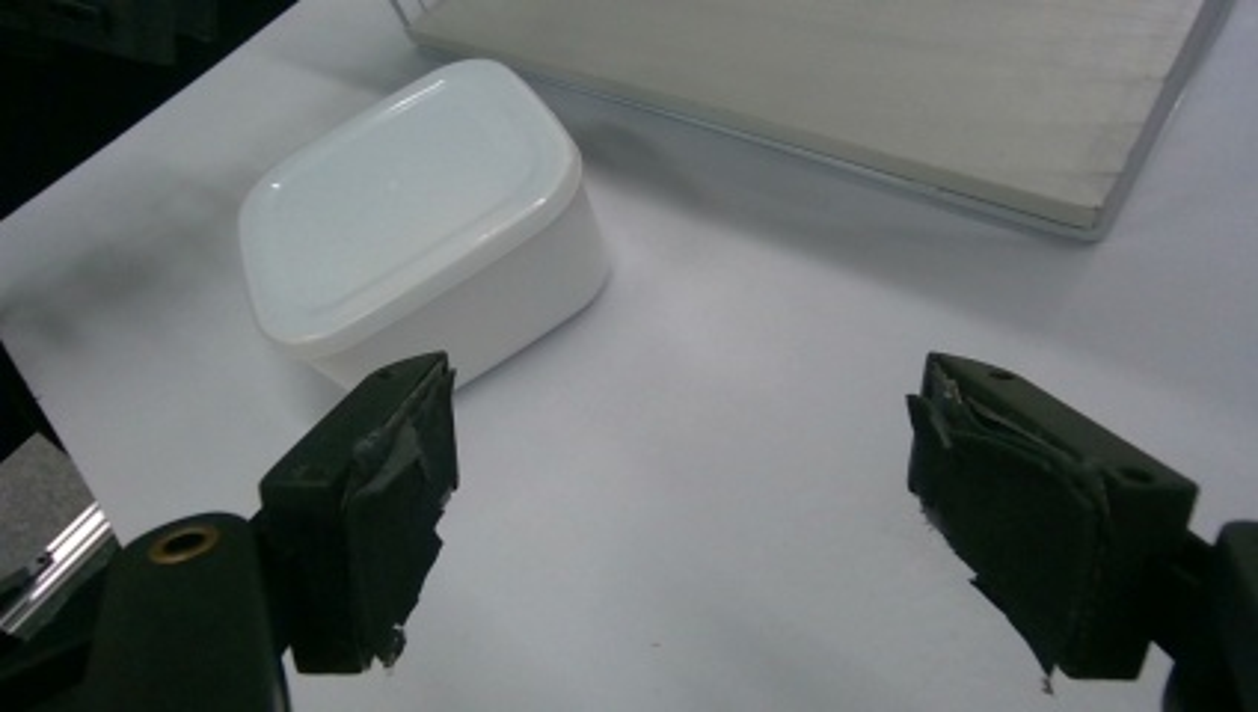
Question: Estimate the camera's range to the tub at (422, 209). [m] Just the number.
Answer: 0.223

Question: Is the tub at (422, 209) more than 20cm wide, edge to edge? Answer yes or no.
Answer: No

